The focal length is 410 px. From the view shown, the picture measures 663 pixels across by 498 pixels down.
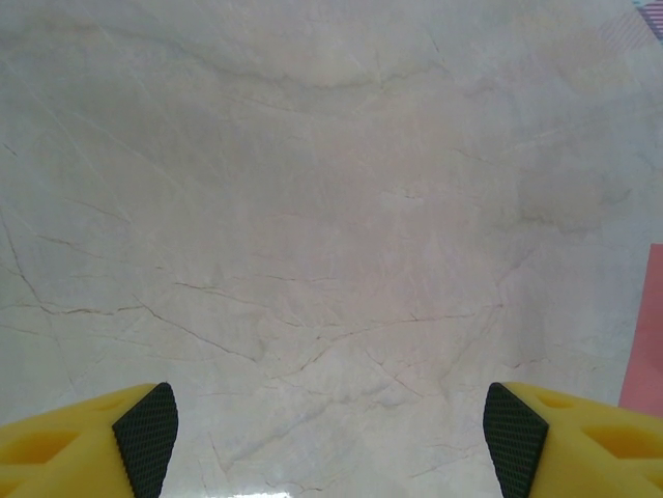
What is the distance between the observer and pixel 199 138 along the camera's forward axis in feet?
0.625

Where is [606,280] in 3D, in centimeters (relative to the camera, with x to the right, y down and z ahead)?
(30.2, 3.3, 43.3)

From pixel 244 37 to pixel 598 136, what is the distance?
16.12 inches

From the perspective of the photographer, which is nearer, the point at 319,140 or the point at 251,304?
the point at 251,304

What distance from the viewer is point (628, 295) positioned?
464mm

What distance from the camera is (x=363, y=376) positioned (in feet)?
0.784

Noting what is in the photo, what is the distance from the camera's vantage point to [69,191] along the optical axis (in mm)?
160

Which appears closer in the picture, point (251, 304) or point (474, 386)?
point (251, 304)

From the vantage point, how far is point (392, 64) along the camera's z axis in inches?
10.39

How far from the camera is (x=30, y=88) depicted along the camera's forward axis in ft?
0.505

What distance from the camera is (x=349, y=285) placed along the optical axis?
23.6 cm

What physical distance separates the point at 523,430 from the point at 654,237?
59.2 cm

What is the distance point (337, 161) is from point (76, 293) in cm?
14.7

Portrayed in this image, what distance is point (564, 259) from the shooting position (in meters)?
0.382

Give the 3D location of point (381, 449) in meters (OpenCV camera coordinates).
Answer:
(0.034, 0.121, 0.245)

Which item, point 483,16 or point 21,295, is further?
point 483,16

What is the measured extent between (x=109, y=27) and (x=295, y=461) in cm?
22.2
